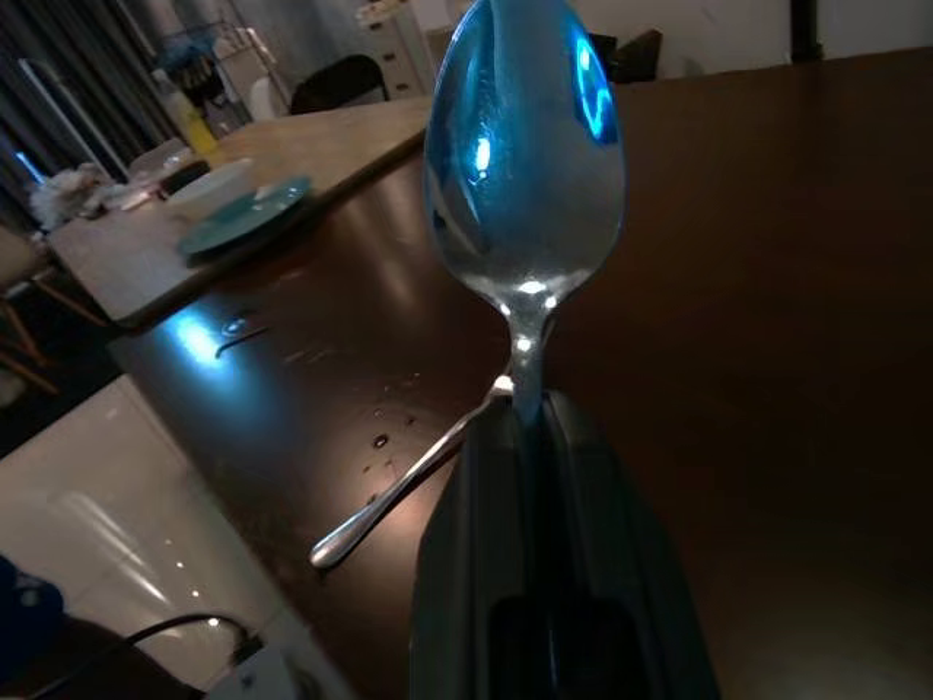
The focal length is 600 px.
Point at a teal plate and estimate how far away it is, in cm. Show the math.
Position in the image: (260, 207)
Opposite edges: (178, 249), (309, 183)
Apparent span = sqrt((309 - 178)^2 + (249 - 183)^2) = 147 px
Physical span ≈ 21.2 cm
Depth = focal length * physical span / apparent span = 600 * 21.2 / 147 = 86.5 cm
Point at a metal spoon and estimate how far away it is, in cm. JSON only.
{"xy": [328, 553], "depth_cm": 31.7}
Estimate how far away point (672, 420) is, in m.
0.294
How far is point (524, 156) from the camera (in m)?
0.122
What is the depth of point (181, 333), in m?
0.643
